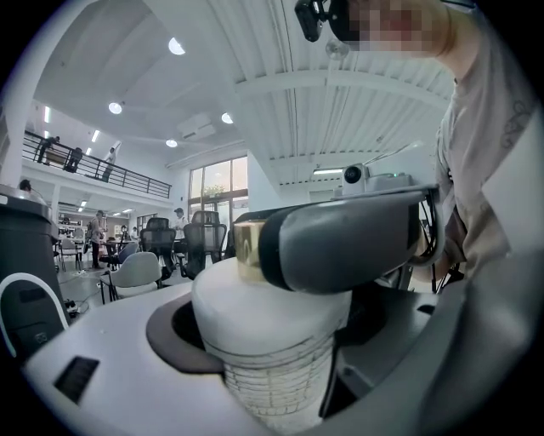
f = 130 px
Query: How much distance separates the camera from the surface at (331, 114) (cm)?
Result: About 151.5 centimeters.
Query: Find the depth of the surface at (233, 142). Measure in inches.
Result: About 179.2 inches.
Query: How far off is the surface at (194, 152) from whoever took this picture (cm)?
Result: About 479.3 centimeters.
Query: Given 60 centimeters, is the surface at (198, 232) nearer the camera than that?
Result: No.
